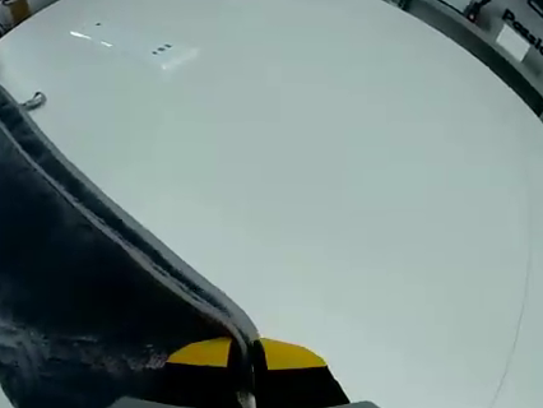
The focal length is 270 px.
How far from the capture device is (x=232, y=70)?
0.816 feet

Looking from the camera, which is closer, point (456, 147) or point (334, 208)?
point (334, 208)

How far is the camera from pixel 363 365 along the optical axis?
136mm

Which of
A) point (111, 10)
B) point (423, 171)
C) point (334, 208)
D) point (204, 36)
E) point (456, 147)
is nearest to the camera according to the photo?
point (334, 208)

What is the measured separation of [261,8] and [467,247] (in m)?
0.42

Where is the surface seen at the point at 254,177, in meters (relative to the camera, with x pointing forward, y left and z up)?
(0.189, 0.012, 0.018)

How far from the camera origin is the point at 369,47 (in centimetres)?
31.7

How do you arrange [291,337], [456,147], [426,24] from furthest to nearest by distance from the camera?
[426,24]
[456,147]
[291,337]

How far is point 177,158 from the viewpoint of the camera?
19.0 cm

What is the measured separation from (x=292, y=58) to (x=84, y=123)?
0.755 feet

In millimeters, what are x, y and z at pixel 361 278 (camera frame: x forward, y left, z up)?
(163, -59, -48)

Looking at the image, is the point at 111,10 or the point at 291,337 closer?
the point at 291,337

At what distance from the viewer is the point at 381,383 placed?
131 mm

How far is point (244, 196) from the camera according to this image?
18.1cm

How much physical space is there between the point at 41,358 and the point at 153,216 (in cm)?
14.4

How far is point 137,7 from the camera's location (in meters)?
0.34

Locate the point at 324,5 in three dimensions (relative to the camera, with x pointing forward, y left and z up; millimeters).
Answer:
(387, -106, 362)

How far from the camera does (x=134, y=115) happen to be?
0.21 metres

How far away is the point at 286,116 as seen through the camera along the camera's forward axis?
22.2 cm

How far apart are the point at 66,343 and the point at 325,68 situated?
35.1 cm

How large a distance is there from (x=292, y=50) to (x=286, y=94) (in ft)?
0.30

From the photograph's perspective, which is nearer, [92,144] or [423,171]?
[92,144]

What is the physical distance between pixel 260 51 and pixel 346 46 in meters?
0.12
